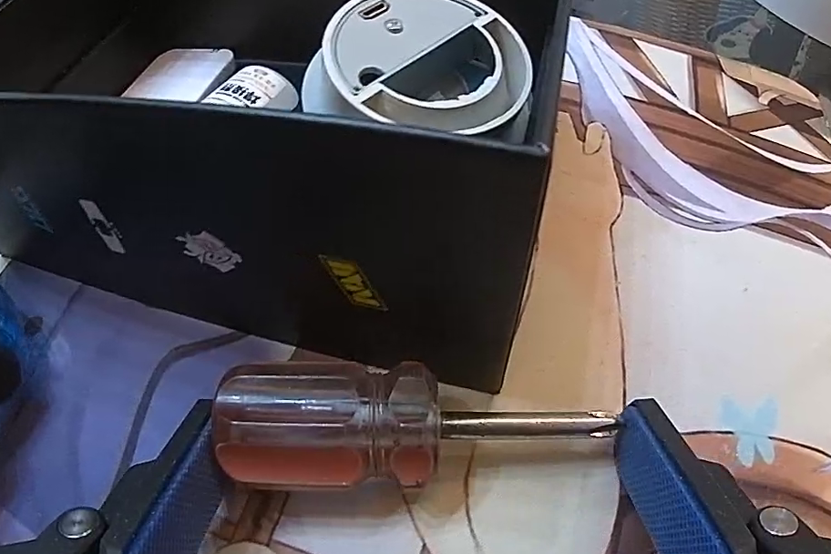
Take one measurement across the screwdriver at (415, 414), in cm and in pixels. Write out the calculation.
Actual size ~ 2.5 cm
Endpoints: (414, 362), (418, 486)
Size in pixels = sqrt((418 - 414)**2 + (486 - 362)**2) = 124 px
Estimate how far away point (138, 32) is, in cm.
19.4
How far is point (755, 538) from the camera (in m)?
0.067
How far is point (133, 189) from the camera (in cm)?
9.9
